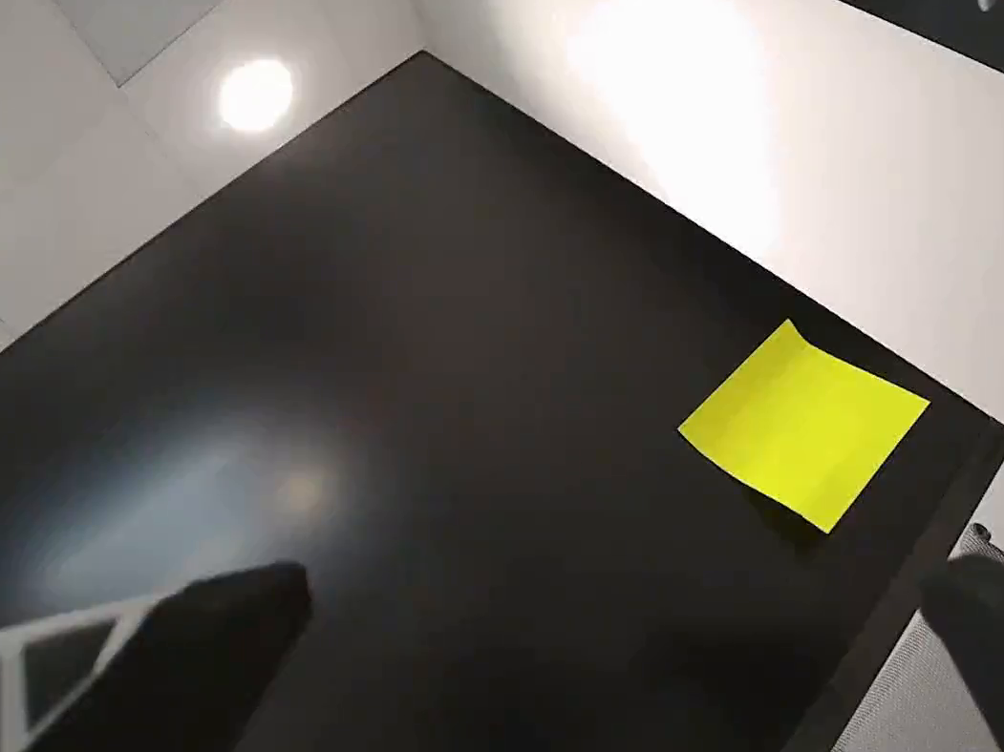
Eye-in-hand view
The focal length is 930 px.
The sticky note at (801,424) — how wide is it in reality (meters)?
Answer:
About 0.072 m, judging by the image.
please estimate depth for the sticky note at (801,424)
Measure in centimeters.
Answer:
It's about 38.4 cm away.
